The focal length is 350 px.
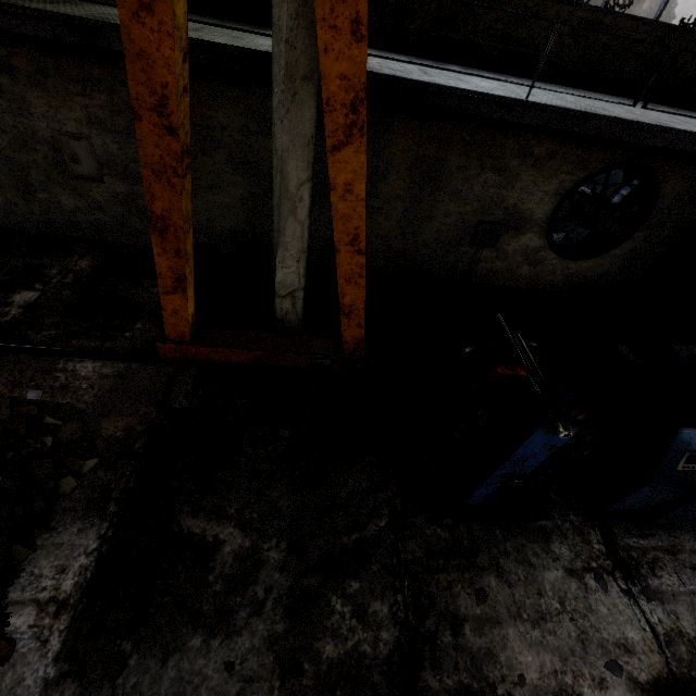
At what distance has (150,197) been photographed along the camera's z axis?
3.21 m

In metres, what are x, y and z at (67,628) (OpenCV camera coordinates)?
(-2.67, 2.67, 3.32)

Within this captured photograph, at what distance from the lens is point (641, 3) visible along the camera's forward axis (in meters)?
55.5

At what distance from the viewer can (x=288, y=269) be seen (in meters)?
4.94

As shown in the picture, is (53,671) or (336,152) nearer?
(336,152)

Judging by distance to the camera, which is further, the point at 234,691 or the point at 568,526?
the point at 568,526

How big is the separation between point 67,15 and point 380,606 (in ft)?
22.4

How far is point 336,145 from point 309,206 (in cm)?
153

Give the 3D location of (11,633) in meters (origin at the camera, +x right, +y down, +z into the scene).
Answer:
(-3.13, 2.66, 3.24)

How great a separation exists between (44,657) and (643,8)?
91.8 m

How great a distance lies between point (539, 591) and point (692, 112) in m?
8.17

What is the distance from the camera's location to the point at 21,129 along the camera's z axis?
6195 millimetres

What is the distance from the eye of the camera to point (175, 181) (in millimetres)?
3076

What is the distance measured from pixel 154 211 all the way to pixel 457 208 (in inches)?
241

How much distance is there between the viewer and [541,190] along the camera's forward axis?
724 cm

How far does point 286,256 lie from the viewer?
479 cm

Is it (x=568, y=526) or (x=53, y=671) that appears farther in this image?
(x=568, y=526)

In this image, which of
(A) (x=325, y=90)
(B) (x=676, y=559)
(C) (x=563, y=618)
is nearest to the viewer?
(A) (x=325, y=90)

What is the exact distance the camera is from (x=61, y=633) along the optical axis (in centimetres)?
329

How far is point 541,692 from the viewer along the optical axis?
3508 mm

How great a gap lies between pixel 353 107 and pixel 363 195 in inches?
28.4

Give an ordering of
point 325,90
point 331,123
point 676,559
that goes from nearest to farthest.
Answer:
point 325,90, point 331,123, point 676,559

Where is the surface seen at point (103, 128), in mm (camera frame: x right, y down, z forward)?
(-4366, -3918, 6223)
